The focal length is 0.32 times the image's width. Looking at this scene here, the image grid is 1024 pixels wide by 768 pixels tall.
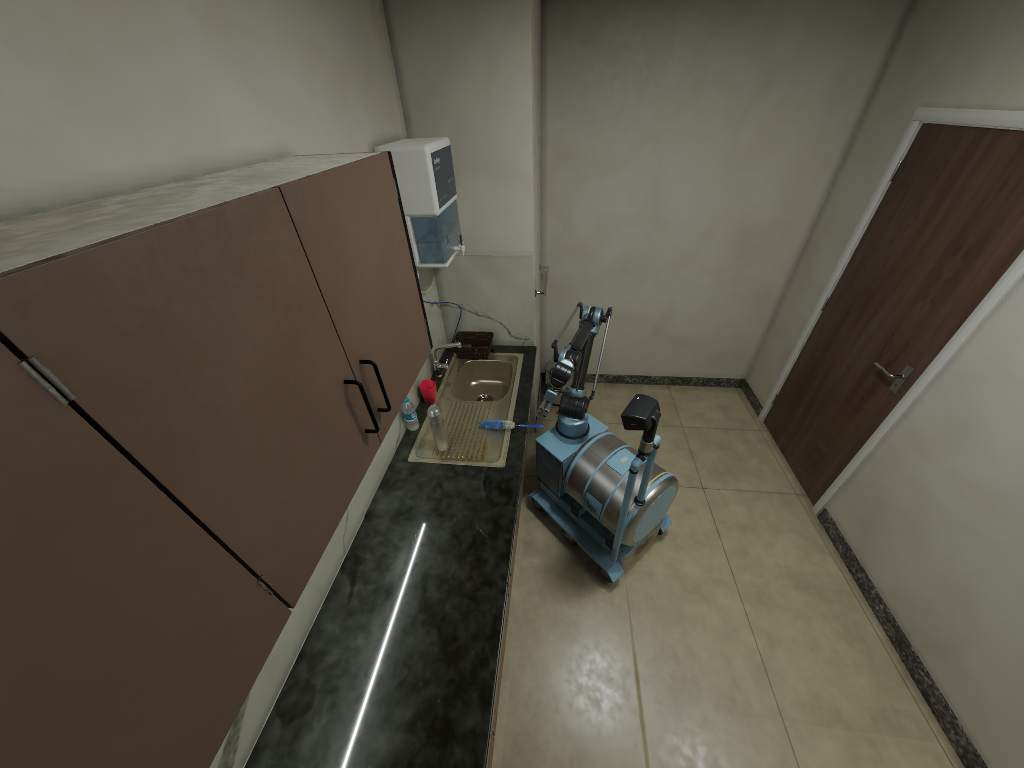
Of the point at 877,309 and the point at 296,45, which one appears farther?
the point at 877,309

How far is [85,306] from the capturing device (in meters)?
0.370

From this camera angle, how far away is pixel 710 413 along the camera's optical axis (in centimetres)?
307.0

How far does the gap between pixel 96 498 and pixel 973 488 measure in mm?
2555

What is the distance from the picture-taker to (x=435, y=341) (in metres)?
2.290

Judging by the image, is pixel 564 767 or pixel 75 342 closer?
pixel 75 342

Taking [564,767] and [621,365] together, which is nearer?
[564,767]

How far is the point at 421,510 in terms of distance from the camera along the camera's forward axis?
4.951 ft

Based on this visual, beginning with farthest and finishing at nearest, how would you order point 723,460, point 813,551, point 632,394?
point 632,394
point 723,460
point 813,551

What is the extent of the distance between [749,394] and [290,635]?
137.49 inches

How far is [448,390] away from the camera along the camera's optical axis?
213.4 cm

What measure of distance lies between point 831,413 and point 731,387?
1.102 metres

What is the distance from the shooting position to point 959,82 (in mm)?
1565

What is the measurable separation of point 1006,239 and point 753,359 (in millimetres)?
1785

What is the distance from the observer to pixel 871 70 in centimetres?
195.6

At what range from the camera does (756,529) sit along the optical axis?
88.77 inches

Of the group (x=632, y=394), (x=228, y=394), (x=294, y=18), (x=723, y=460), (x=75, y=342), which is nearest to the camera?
(x=75, y=342)

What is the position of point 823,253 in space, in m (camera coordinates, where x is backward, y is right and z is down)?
(-2.340, 2.014, -0.844)

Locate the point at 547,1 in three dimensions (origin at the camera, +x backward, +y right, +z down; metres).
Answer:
(-1.939, 0.190, -2.049)

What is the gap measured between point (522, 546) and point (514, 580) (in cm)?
20.6

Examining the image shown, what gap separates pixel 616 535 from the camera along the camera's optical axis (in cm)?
173.8

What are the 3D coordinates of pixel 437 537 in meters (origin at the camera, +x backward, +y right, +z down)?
(-1.412, -0.291, 0.599)

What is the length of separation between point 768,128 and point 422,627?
310.0 centimetres
